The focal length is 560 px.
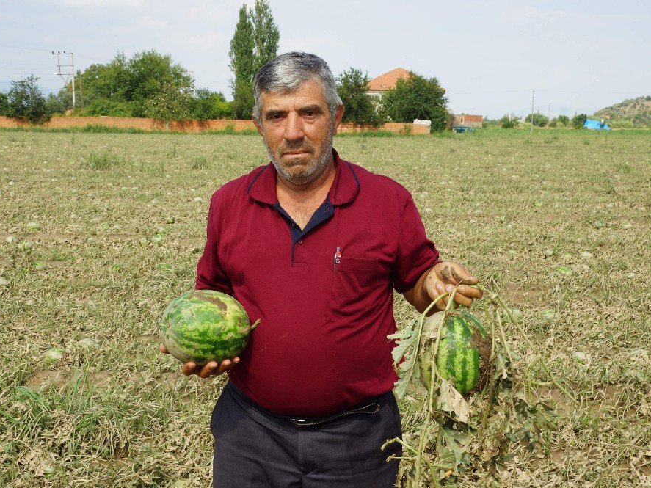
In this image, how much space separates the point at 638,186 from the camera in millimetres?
12692

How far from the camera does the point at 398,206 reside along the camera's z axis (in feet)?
7.79

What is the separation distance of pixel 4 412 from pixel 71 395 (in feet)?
1.21

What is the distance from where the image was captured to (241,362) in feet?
7.84

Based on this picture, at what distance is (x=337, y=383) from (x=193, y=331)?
636 mm

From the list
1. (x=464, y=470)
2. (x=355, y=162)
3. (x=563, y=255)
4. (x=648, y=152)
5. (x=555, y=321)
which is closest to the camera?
(x=464, y=470)

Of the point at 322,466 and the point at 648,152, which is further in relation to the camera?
the point at 648,152

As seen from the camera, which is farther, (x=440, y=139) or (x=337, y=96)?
(x=440, y=139)

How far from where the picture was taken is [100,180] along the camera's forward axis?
1223 centimetres

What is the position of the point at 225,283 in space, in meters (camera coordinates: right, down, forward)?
(-0.47, 0.19, 2.67)

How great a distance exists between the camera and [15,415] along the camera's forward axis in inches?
131

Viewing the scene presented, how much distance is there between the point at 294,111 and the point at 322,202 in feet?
1.29

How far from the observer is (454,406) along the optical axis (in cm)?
179

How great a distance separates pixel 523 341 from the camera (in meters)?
4.39

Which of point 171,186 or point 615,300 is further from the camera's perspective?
point 171,186

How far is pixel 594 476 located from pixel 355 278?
1949 millimetres

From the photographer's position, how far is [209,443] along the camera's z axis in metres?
3.25

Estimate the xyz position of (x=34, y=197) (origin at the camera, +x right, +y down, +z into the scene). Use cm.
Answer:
(-513, -81, 985)

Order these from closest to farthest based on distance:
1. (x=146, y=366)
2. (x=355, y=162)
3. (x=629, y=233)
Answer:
(x=146, y=366)
(x=629, y=233)
(x=355, y=162)

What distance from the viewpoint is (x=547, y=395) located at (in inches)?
146

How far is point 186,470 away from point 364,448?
1325mm

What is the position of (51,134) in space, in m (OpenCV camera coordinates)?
(-15.76, -6.30, 32.20)

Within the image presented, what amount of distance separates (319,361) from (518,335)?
2705 mm
